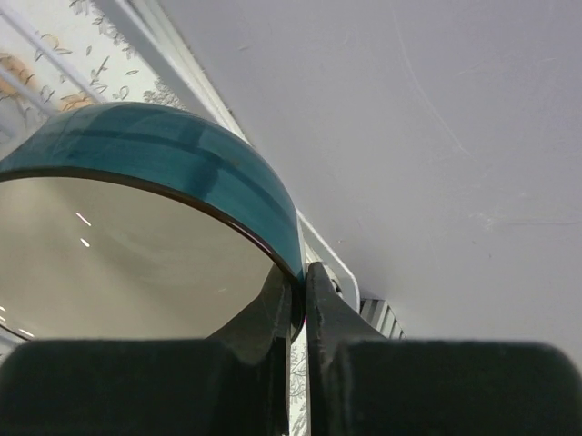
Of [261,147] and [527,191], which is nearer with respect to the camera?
[527,191]

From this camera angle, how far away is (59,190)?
0.490 feet

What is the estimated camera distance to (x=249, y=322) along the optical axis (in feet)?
0.29

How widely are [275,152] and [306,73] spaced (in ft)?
0.31

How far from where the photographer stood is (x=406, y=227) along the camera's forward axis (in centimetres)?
39.8

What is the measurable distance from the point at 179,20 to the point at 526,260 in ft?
1.22

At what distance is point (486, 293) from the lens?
0.43 metres

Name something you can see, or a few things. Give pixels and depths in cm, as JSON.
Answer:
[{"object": "teal bowl", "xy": [158, 160], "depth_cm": 10.2}]

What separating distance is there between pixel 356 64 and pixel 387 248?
0.21m

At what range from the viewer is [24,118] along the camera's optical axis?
200 mm

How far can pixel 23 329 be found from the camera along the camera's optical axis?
0.15 m

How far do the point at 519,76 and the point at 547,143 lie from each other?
57 millimetres

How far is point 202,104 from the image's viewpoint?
0.962 feet

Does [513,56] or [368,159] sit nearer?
[513,56]

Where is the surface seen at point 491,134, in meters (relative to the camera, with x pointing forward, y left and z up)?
(0.288, -0.149, 0.062)

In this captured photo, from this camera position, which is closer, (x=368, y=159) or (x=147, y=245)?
(x=147, y=245)

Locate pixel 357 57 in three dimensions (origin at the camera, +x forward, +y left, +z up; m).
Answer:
(0.284, -0.049, 0.116)

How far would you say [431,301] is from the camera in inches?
18.83
